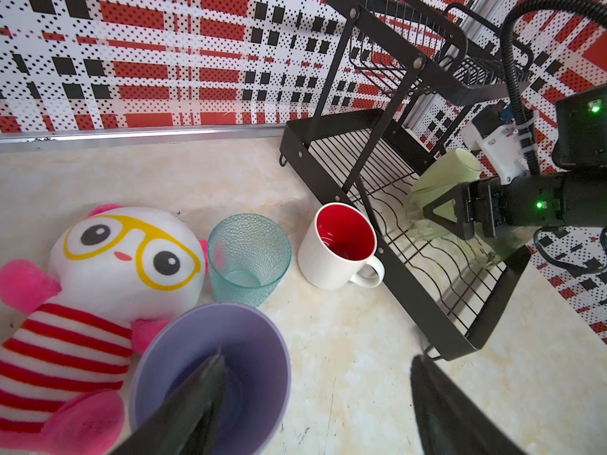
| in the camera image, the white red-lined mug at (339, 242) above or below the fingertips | above |
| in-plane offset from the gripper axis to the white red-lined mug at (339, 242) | 0.034m to the right; 0.106m down |
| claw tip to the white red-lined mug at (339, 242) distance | 0.289m |
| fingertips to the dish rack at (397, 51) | 0.283m |
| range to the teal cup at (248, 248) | 0.299m |
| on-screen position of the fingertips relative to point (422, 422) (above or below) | above |
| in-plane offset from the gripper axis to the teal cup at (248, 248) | 0.080m to the left; 0.070m down |
